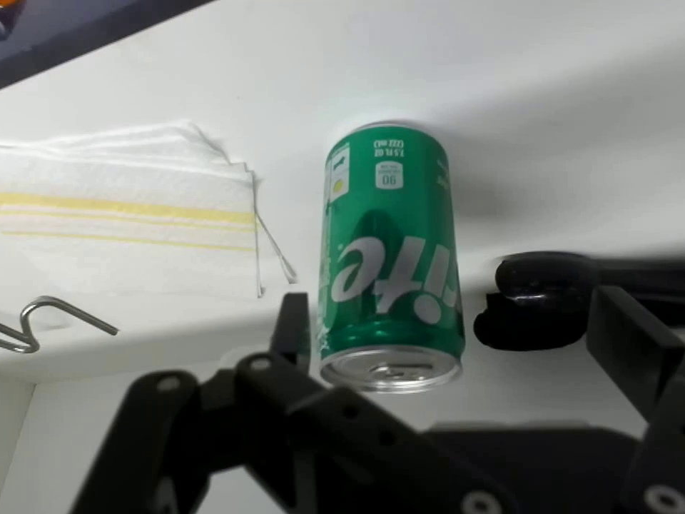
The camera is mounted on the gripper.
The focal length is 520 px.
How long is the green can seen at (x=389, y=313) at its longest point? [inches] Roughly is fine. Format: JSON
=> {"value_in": 4}
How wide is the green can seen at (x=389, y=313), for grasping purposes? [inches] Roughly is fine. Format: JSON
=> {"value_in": 2}
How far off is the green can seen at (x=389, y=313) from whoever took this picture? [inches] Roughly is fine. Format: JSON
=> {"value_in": 7}
